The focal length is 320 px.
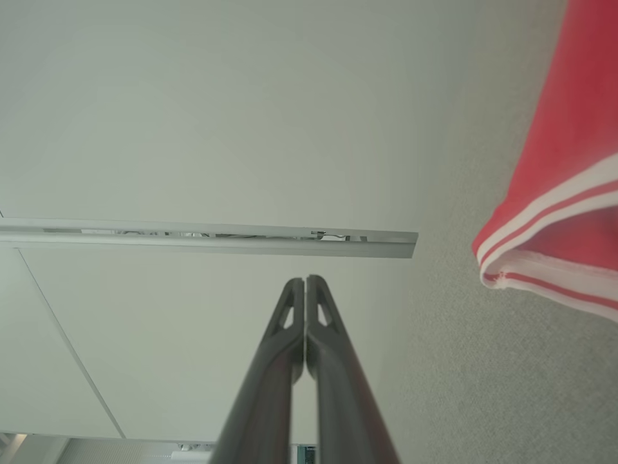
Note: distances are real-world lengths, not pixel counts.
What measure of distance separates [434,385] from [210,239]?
611mm

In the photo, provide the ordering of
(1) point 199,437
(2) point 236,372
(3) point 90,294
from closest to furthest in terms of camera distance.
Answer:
(3) point 90,294
(2) point 236,372
(1) point 199,437

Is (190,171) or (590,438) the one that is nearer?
(590,438)

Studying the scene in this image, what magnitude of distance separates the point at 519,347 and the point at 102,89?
757 millimetres

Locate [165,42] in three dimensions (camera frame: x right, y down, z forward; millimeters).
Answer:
(-253, -332, 571)

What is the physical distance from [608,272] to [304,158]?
1.956 ft

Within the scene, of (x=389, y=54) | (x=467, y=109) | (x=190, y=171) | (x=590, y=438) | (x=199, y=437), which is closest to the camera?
(x=590, y=438)

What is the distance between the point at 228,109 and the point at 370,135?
283 mm

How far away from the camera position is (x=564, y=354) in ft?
0.553

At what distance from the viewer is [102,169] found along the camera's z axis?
692 mm

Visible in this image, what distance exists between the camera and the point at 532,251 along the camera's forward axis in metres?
0.141

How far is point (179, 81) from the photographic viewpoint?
1.977 feet

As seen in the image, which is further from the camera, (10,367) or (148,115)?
(10,367)

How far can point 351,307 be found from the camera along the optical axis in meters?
0.876

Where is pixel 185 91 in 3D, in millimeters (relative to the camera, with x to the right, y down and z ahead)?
(-234, -263, 612)

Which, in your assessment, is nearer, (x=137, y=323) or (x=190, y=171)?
(x=190, y=171)

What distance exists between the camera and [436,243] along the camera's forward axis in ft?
1.163

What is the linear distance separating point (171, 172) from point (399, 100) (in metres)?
0.489

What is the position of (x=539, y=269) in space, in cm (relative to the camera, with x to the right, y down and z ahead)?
(10.1, 1.6, 13.8)

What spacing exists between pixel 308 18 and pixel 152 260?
0.640 meters

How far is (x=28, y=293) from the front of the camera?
2.883ft

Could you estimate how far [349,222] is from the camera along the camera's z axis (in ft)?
2.480

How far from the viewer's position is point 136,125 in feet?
2.115
